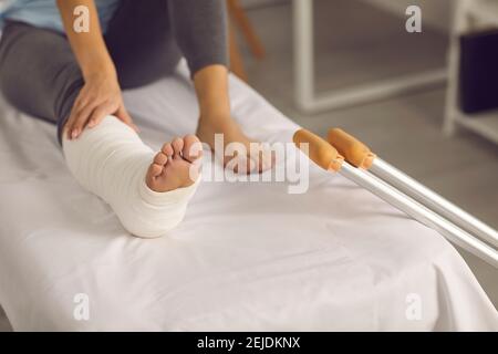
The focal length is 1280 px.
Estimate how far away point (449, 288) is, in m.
2.423
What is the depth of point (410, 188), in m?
2.584
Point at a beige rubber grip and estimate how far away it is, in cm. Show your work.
Location: (319, 151)
Edge pixels: (296, 132), (340, 167)
Size in the image = sqrt((340 - 296)**2 + (167 - 132)**2) = 56 px
Actual size ~ 11.0 cm
Distance = focal length * actual size / size in the image = 1280 * 11.0 / 56 = 251.4 cm
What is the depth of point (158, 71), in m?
3.173
